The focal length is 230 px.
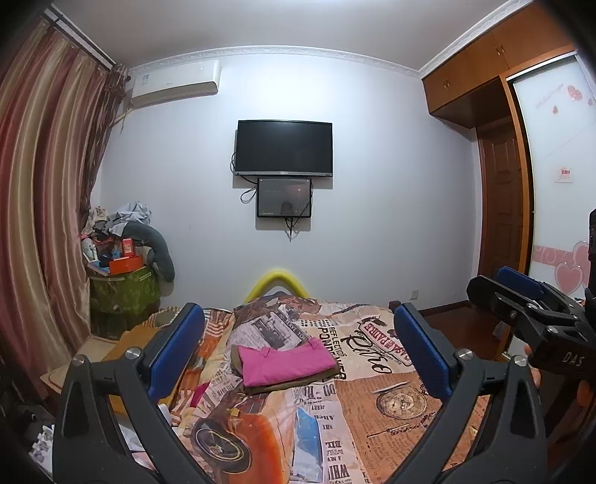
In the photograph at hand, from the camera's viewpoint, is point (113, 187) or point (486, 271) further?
point (486, 271)

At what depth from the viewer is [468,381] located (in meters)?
0.054

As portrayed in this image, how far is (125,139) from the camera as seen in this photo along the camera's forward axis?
1474mm

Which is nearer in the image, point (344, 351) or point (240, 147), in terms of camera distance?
point (344, 351)

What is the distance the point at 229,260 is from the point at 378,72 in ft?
7.207

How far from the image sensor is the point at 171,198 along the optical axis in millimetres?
1597

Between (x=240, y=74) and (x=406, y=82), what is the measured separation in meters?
1.604

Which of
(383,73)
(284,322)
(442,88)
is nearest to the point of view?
(284,322)

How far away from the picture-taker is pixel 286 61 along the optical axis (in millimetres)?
1572

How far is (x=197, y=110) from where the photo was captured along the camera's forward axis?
154.6cm

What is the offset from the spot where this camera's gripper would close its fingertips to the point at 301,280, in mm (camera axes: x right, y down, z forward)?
(14, 291, 1664)

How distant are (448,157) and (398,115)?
2.227ft

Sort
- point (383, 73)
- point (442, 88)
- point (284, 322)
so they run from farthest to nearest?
1. point (383, 73)
2. point (442, 88)
3. point (284, 322)

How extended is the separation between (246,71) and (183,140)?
0.802 metres

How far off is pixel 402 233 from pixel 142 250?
210.6 centimetres

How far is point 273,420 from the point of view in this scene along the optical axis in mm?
389

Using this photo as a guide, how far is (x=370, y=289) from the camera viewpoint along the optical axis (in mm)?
1884

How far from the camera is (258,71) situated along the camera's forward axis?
1.558 m

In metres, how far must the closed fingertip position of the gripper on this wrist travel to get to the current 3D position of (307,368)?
0.522

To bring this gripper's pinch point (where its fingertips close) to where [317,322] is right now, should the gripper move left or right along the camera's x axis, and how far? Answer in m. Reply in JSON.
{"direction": "right", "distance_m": 0.072}

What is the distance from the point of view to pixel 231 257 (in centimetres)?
170.8

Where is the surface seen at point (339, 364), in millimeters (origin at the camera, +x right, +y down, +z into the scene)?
(123, 381, 619)

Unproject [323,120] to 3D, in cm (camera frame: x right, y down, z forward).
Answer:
(19.6, -97.1, 167.7)

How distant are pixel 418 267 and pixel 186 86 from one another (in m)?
2.594

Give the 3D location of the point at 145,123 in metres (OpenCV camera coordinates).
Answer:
(-1.367, -1.031, 1.489)

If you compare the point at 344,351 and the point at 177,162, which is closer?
the point at 344,351

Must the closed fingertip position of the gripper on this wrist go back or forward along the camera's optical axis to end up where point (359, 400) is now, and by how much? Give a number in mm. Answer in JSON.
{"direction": "forward", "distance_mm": 319}
